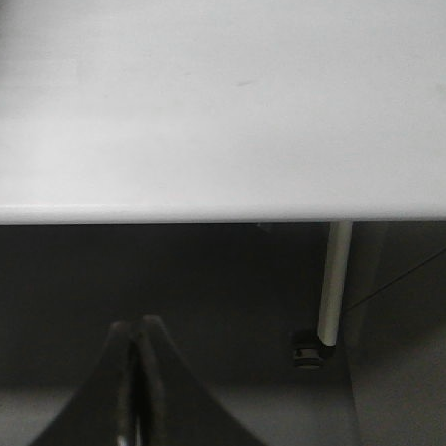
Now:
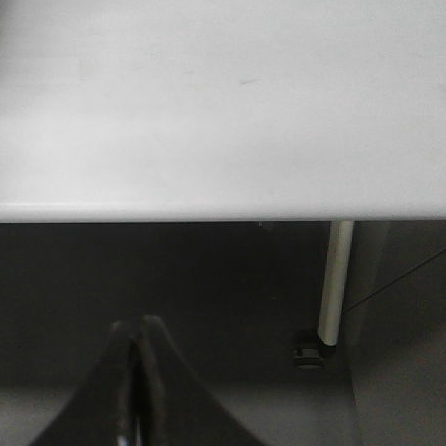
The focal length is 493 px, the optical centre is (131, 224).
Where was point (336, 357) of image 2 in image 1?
[335, 357]
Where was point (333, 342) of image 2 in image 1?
[333, 342]
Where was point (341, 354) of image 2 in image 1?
[340, 354]
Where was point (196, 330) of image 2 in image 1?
[195, 331]
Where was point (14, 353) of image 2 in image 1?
[13, 354]
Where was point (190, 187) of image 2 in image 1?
[189, 188]
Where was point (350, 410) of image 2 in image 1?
[349, 410]
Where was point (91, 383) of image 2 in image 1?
on the gripper
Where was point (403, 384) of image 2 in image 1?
[402, 383]
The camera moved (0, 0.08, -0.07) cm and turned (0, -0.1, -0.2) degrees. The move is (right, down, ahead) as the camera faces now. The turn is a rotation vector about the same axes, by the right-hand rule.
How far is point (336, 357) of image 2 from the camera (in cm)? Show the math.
In image 1: (335, 357)
Lens distortion: small
Corrected for the turn = (335, 357) rotated by (0, 0.1, 0.2) degrees = (336, 358)
Disparity in y = 358 - 357 = 1 px, too small to triangulate
Estimated depth ≈ 106.8 cm
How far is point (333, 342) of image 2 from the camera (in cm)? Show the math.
In image 1: (333, 342)
Lens distortion: small
Corrected for the turn = (333, 342) rotated by (0, 0.1, 0.2) degrees = (334, 343)
Disparity in x = 334 - 333 = 1 px, too small to triangulate
Estimated depth ≈ 105.8 cm
